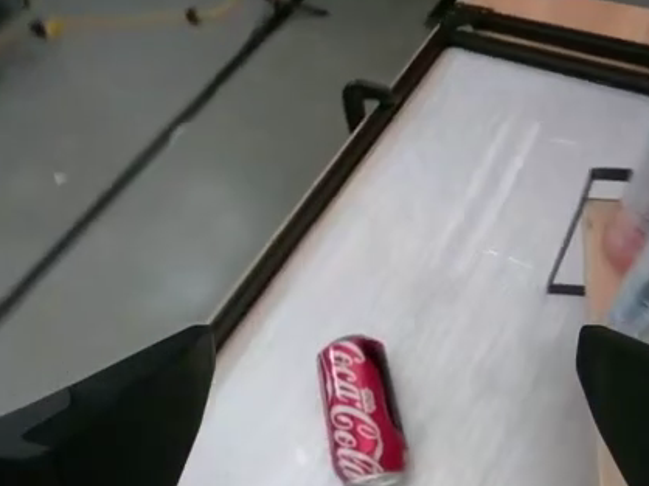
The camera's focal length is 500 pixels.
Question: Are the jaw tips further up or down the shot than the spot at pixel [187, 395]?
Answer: Up

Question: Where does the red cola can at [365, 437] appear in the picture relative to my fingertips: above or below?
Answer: Below

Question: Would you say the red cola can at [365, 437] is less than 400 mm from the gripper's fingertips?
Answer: Yes

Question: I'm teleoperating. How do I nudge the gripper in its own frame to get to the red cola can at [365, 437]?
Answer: 6 mm to the right, 217 mm down, 233 mm forward

